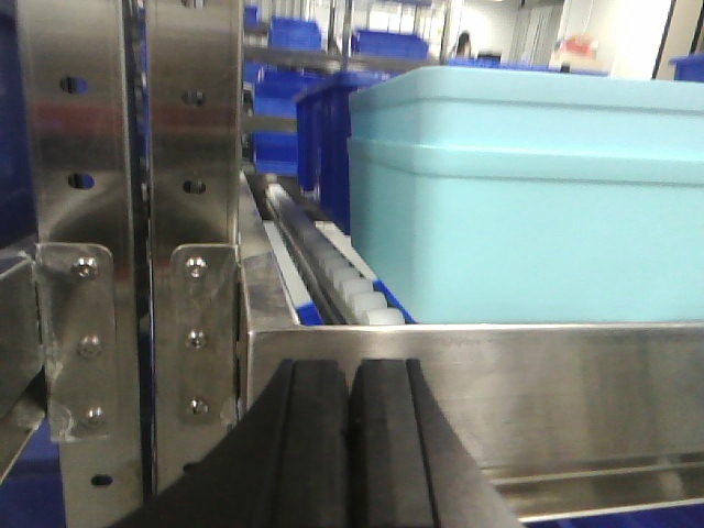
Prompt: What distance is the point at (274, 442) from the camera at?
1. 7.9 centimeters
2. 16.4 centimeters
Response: 1.

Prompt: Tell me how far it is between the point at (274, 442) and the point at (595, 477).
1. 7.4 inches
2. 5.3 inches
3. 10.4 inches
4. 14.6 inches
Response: 3.

